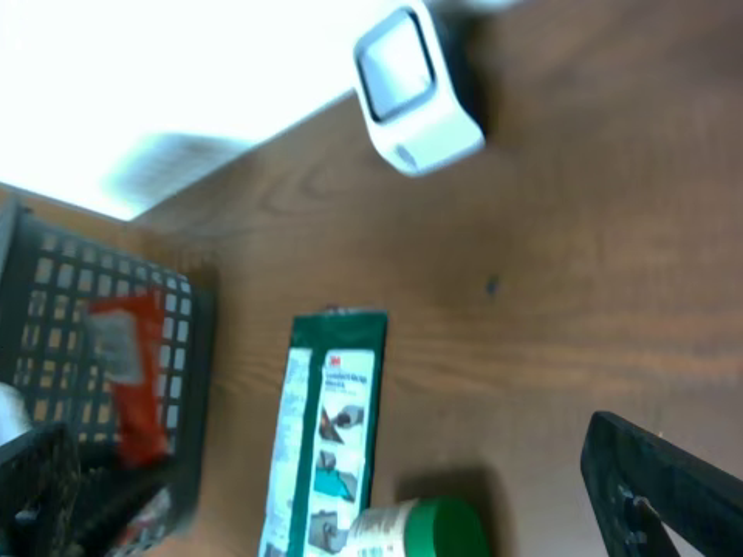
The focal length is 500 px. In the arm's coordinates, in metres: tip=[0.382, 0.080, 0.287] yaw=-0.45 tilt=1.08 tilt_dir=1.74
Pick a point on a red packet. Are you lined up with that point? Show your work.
Red packet: pixel (124, 317)
Going straight down, the gripper lands at: (704, 471)
Offset right in the picture ≈ -0.132 m
Offset up in the picture ≈ 0.058 m
Picture right, in the arm's axes = (cos(yaw), sin(yaw)) = (cos(-0.45), sin(-0.45)) = (0.900, -0.435)
Picture up, in the arm's axes = (-sin(yaw), cos(yaw)) = (0.435, 0.900)
Move = offset right · picture right + offset up · picture up = -0.132 · (0.900, -0.435) + 0.058 · (0.435, 0.900) = (-0.094, 0.110) m
New position = tip + move = (0.382, 0.080) + (-0.094, 0.110) = (0.288, 0.190) m
Distance to move = √((-0.094)² + 0.110²) = 0.145 m
Lined up (within 0.02 m)? 0.145 ≥ 0.02, so no
